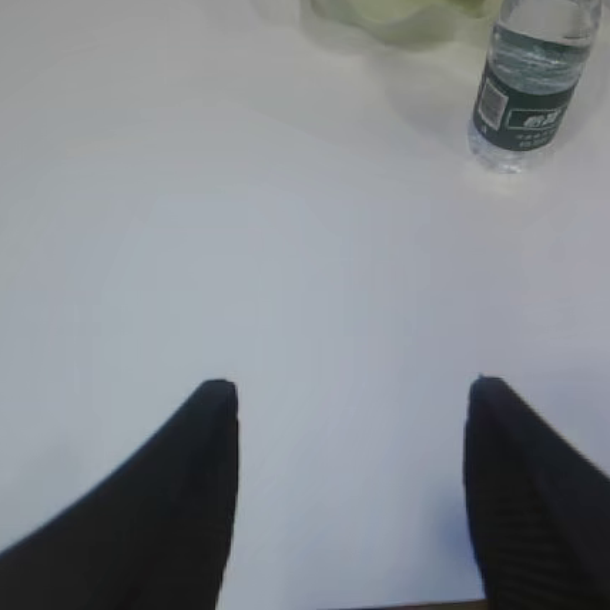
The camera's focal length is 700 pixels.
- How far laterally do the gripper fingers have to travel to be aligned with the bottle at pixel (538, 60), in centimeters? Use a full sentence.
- The left/right displacement of the bottle at pixel (538, 60) relative to the tool tip is 11.2 cm to the right.
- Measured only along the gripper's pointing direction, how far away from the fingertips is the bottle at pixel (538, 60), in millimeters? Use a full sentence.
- In the pointing direction, the distance still to close between the jaws and the bottle at pixel (538, 60) is 322 mm.
